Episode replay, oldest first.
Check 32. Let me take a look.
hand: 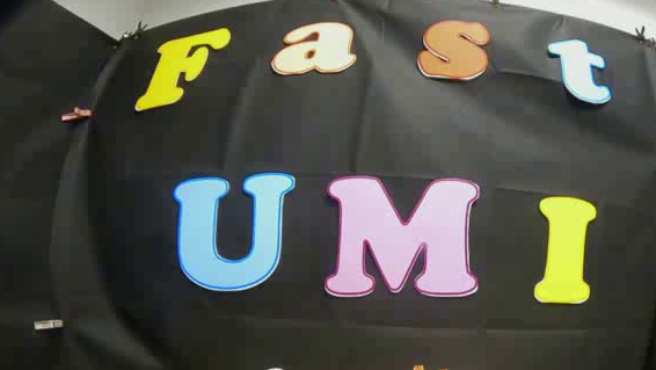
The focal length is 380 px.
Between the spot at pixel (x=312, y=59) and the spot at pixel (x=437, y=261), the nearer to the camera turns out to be the spot at pixel (x=437, y=261).
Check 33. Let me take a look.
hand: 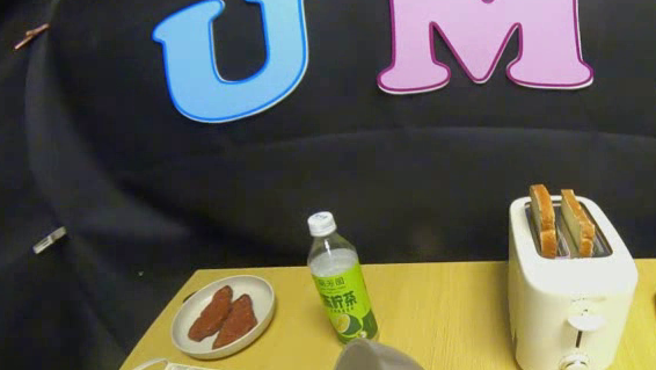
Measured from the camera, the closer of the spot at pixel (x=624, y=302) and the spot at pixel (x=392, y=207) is the spot at pixel (x=624, y=302).
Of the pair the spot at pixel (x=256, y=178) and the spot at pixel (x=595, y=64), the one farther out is the spot at pixel (x=256, y=178).
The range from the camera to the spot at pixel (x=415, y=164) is 60.2cm.
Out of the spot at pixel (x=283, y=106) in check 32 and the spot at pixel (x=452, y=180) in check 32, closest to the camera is the spot at pixel (x=452, y=180) in check 32.
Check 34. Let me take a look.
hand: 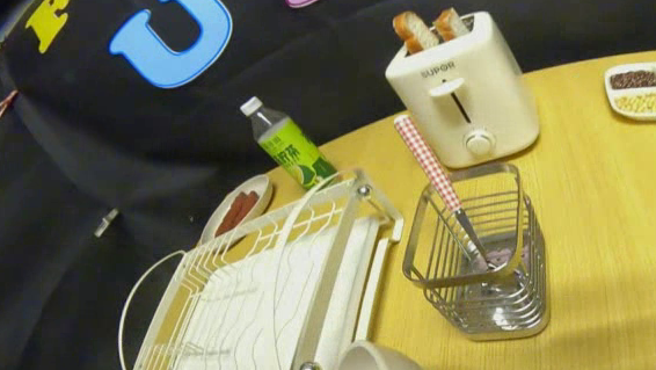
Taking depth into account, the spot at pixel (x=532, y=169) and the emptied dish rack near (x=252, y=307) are 39.4cm apart.
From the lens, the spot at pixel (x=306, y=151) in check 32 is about 89.9cm away.
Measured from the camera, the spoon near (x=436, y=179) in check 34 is 25.5cm away.
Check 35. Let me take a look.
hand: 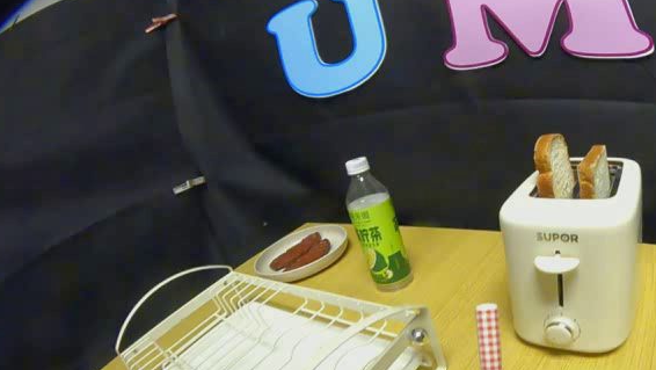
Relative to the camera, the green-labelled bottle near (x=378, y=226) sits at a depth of 47.7cm.
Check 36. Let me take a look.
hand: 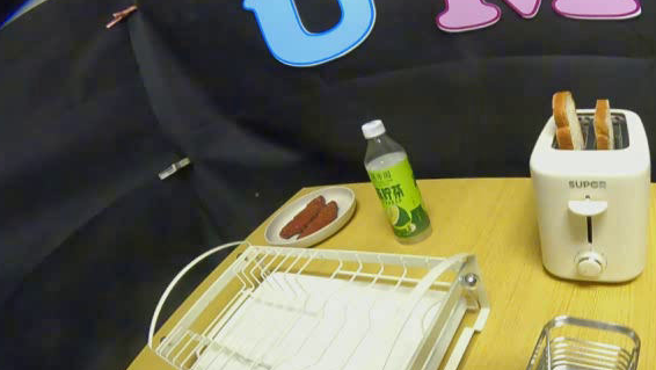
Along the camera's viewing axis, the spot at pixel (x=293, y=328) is 47.4cm out.
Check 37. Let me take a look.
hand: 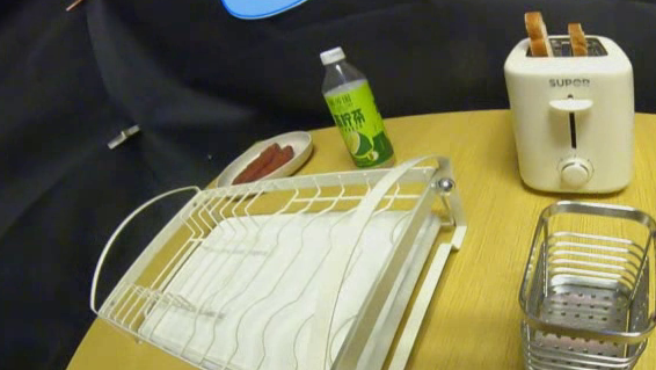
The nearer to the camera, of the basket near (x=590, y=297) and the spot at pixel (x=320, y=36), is the basket near (x=590, y=297).
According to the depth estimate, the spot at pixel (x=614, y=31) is 44.7cm from the camera.
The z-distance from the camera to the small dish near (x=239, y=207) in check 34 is 76.7cm.
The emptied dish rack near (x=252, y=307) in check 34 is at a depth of 47.9cm.
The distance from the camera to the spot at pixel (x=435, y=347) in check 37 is 24.6cm.
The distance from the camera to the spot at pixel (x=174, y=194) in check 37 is 111.0cm.
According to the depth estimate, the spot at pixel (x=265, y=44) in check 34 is 70.7cm from the camera.
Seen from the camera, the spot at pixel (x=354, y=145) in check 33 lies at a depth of 61.6cm.
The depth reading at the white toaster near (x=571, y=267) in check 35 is 22.9cm.
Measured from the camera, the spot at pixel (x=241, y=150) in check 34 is 91.5cm away.
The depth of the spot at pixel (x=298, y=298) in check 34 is 42.3cm.
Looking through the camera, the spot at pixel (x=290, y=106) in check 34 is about 79.9cm away.
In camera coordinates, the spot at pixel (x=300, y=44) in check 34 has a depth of 69.5cm.
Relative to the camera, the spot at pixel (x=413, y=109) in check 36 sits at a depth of 71.3cm.
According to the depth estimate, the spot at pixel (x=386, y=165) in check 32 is 85.5cm from the camera.
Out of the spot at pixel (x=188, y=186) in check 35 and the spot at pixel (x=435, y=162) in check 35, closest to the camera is the spot at pixel (x=435, y=162) in check 35.
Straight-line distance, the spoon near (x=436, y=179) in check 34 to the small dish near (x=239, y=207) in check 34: 57.4cm.
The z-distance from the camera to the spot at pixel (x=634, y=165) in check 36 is 25.4cm.
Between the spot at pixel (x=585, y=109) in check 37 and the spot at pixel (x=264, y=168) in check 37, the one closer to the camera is the spot at pixel (x=585, y=109) in check 37.
